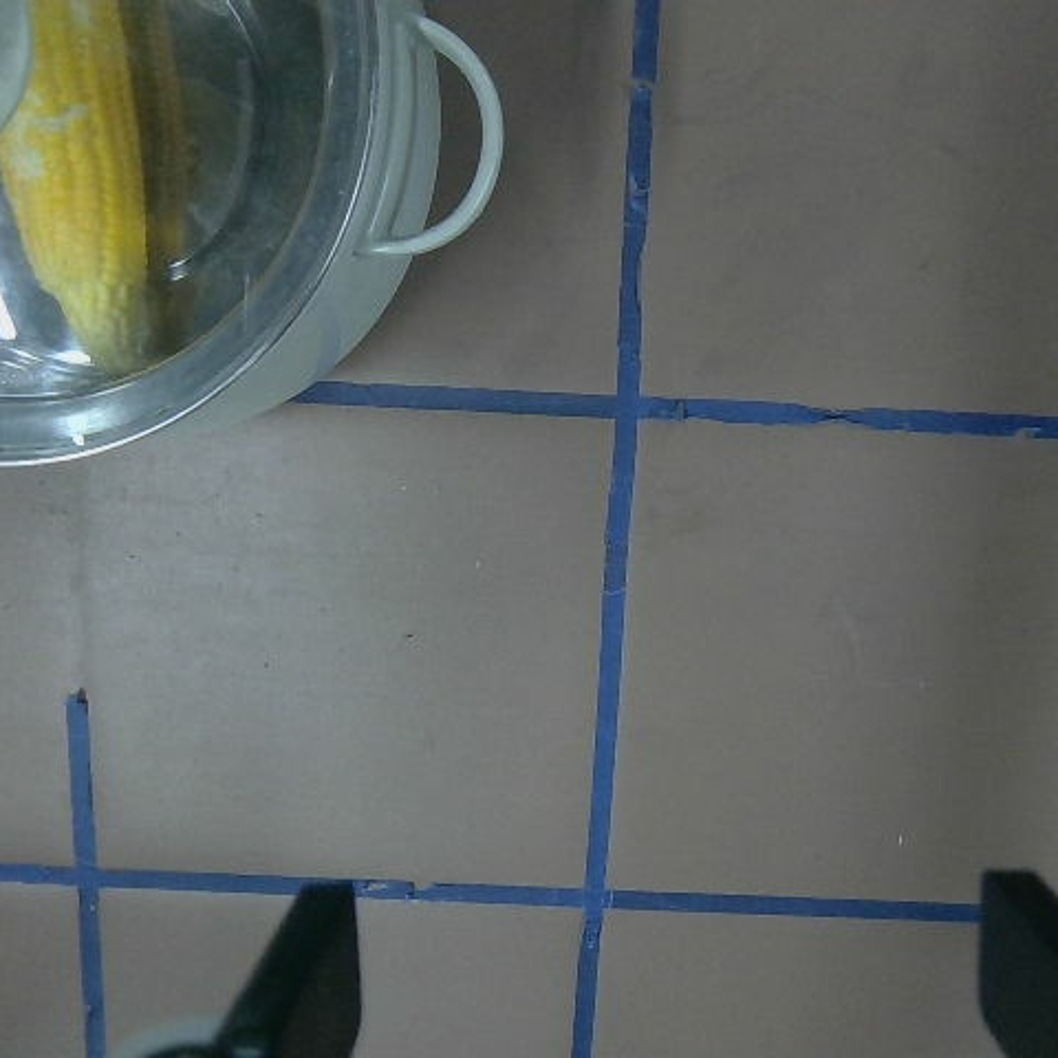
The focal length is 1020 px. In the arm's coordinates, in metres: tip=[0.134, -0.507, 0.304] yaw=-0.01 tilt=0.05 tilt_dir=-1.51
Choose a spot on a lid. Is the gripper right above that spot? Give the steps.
Lid: pixel (120, 181)
Spot straight below the gripper: (612, 559)
Gap right in the picture ≈ -0.172 m
Gap up in the picture ≈ 0.151 m
Picture right, in the arm's axes = (cos(yaw), sin(yaw)) = (cos(-0.01), sin(-0.01)) = (1.000, -0.010)
Picture up, in the arm's axes = (-sin(yaw), cos(yaw)) = (0.010, 1.000)
Move = gap right · picture right + gap up · picture up = -0.172 · (1.000, -0.010) + 0.151 · (0.010, 1.000) = (-0.170, 0.153) m
Target = tip + move = (0.134, -0.507) + (-0.170, 0.153) = (-0.036, -0.354) m
Length of the move = √((-0.170)² + 0.153²) = 0.229 m
Lined up (within 0.02 m)? 0.229 ≥ 0.02, so no
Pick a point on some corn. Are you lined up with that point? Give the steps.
Corn: pixel (69, 144)
Spot straight below the gripper: (612, 559)
Gap right in the picture ≈ -0.182 m
Gap up in the picture ≈ 0.161 m
Picture right, in the arm's axes = (cos(yaw), sin(yaw)) = (cos(-0.01), sin(-0.01)) = (1.000, -0.010)
Picture up, in the arm's axes = (-sin(yaw), cos(yaw)) = (0.010, 1.000)
Move = gap right · picture right + gap up · picture up = -0.182 · (1.000, -0.010) + 0.161 · (0.010, 1.000) = (-0.180, 0.163) m
Target = tip + move = (0.134, -0.507) + (-0.180, 0.163) = (-0.046, -0.344) m
Length of the move = √((-0.180)² + 0.163²) = 0.243 m
Lined up (within 0.02 m)? 0.243 ≥ 0.02, so no
